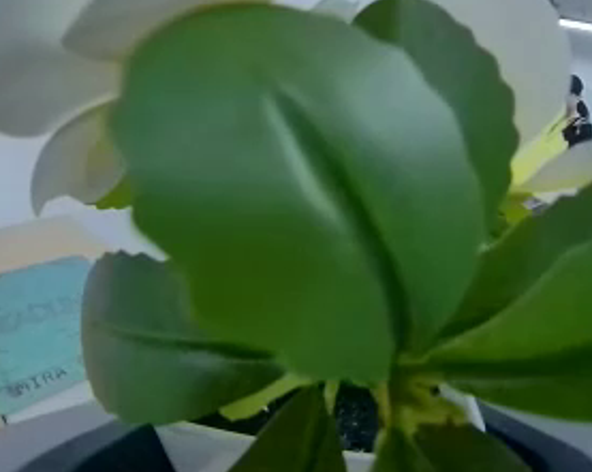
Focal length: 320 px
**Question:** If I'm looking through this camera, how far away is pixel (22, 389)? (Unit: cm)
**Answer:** 19.0 cm

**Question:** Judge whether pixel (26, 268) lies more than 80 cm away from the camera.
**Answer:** No

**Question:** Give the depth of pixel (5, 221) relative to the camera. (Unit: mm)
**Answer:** 561 mm

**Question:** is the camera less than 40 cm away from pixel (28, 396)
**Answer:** Yes

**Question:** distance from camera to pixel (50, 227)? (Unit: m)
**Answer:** 0.579 m

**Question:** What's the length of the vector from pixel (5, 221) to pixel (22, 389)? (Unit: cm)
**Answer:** 57.5 cm

